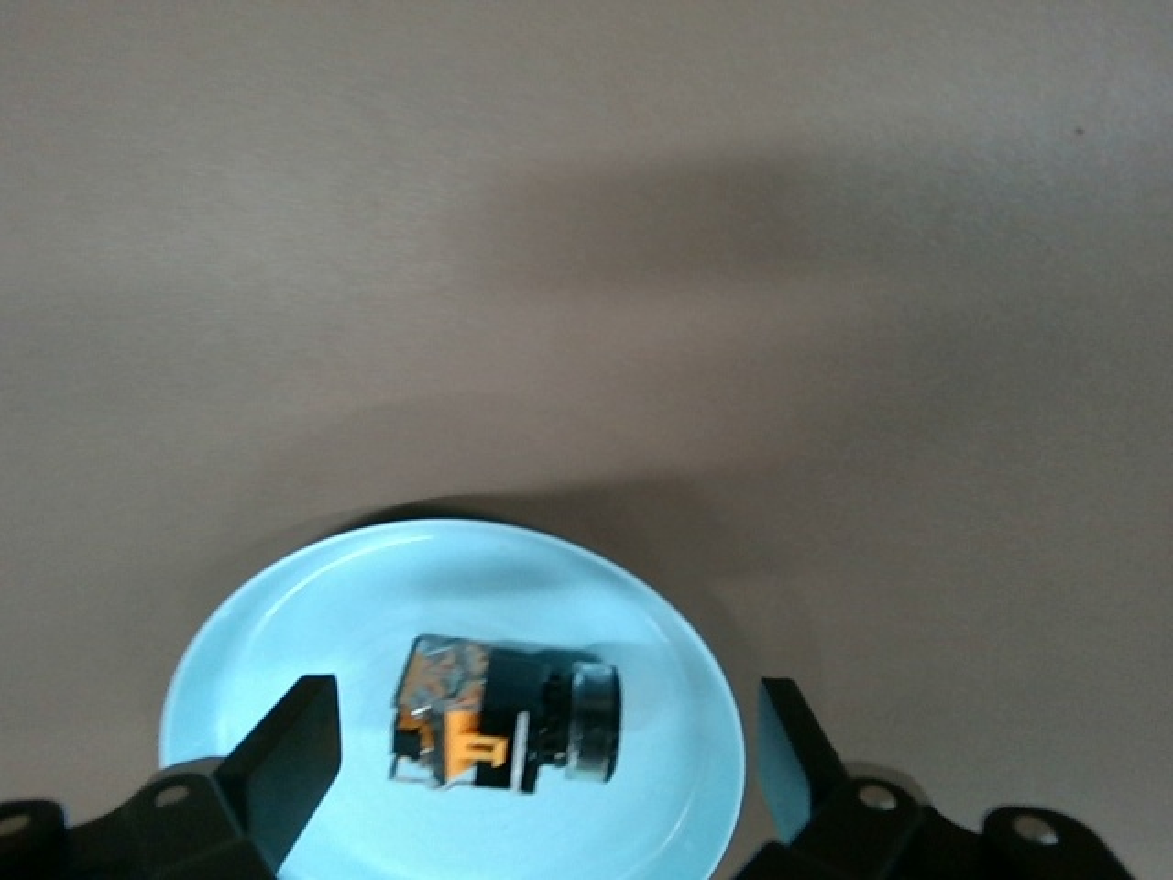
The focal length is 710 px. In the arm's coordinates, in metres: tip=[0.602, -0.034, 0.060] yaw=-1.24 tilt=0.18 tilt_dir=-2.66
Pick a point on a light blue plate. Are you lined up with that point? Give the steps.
Light blue plate: at (277, 649)
Spot straight below the gripper: (553, 597)
Offset right in the picture ~ -0.089 m
Offset up in the picture ~ -0.016 m
Picture right, in the arm's axes = (cos(yaw), sin(yaw)) = (cos(-1.24), sin(-1.24)) = (0.325, -0.946)
Picture up, in the arm's axes = (-sin(yaw), cos(yaw)) = (0.946, 0.325)
Move = offset right * picture right + offset up * picture up = -0.089 * (0.325, -0.946) + (-0.016) * (0.946, 0.325) = (-0.044, 0.079) m
Target = tip + move = (0.602, -0.034) + (-0.044, 0.079) = (0.558, 0.045) m
Length of the move = sqrt((-0.044)**2 + 0.079**2) = 0.090 m
Lined up (within 0.02 m)? 0.090 >= 0.02, so no
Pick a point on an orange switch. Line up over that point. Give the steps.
Orange switch: at (508, 717)
Spot straight below the gripper: (553, 597)
Offset right in the picture ~ -0.013 m
Offset up in the picture ~ -0.023 m
Picture right, in the arm's axes = (cos(yaw), sin(yaw)) = (cos(-1.24), sin(-1.24)) = (0.325, -0.946)
Picture up, in the arm's axes = (-sin(yaw), cos(yaw)) = (0.946, 0.325)
Move = offset right * picture right + offset up * picture up = -0.013 * (0.325, -0.946) + (-0.023) * (0.946, 0.325) = (-0.026, 0.005) m
Target = tip + move = (0.602, -0.034) + (-0.026, 0.005) = (0.576, -0.029) m
Length of the move = sqrt((-0.026)**2 + 0.005**2) = 0.026 m
Lined up already (within 0.02 m)? 0.026 >= 0.02, so no
